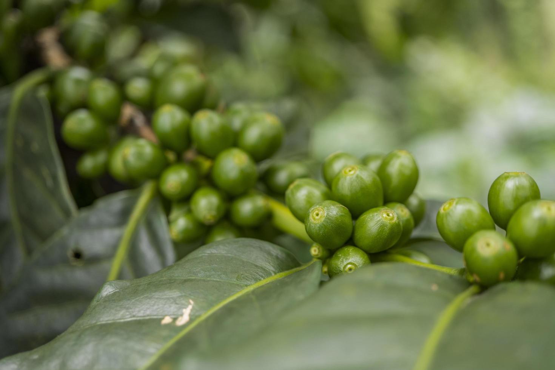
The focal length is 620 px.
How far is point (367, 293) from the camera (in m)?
0.13
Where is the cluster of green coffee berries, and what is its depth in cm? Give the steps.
Location: (180, 148)
Edges: (53, 90), (268, 203)
Span in the image = √((268 − 53)² + (203 − 90)²) = 243 px
Actual span ≈ 7.8 cm
Depth = focal length × actual span / span in the image = 620 × 7.8 / 243 = 19.9 cm
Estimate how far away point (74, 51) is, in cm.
24.7
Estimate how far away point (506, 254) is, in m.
0.14
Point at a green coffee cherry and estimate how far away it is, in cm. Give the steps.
Location: (490, 258)
Edges: (470, 237), (510, 279)
Span in the image = √((510 − 470)² + (279 − 237)²) = 58 px
Actual span ≈ 1.3 cm
Depth = focal length × actual span / span in the image = 620 × 1.3 / 58 = 13.9 cm
